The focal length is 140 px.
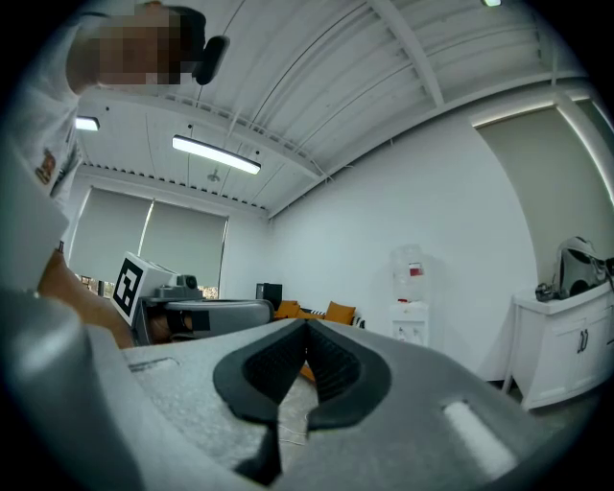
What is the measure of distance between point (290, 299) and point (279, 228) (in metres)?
1.65

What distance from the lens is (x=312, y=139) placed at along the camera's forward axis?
5.820ft

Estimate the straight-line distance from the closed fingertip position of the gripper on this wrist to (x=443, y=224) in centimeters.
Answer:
156.7

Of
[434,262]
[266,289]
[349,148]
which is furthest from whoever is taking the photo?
[266,289]

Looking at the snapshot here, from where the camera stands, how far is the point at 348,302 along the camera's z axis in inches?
66.47

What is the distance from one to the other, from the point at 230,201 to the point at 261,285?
2042 millimetres

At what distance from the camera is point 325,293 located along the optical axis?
1991mm

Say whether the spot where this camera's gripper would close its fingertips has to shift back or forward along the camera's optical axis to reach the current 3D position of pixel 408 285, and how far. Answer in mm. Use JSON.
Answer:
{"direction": "forward", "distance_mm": 896}

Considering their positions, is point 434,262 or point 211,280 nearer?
point 434,262

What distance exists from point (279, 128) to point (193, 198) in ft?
7.77

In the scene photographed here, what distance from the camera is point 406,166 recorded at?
4.505ft

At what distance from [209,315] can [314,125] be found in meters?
2.17

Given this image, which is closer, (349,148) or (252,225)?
(349,148)

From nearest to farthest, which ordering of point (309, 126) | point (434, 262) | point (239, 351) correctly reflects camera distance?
1. point (239, 351)
2. point (434, 262)
3. point (309, 126)

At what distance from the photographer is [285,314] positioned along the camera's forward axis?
223.0 cm

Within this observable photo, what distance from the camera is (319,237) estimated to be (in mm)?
2296

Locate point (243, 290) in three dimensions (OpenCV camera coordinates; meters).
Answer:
(-1.488, 1.007, 2.995)

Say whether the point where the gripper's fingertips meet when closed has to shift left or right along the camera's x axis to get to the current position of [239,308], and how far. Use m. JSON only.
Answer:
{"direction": "left", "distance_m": 0.061}

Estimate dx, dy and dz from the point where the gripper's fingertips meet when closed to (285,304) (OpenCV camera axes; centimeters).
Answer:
(-42.8, 101.0, 235.4)

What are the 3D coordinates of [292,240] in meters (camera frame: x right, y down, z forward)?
(-0.354, -0.098, 2.884)

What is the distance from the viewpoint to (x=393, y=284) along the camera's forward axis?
1126 mm

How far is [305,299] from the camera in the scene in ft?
7.50

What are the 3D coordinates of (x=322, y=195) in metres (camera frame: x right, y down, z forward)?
(0.227, -0.870, 2.433)

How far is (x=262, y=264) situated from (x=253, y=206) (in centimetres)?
145.9

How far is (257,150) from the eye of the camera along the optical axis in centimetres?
190.2

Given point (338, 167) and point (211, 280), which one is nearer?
point (338, 167)

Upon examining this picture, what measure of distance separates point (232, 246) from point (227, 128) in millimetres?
2424
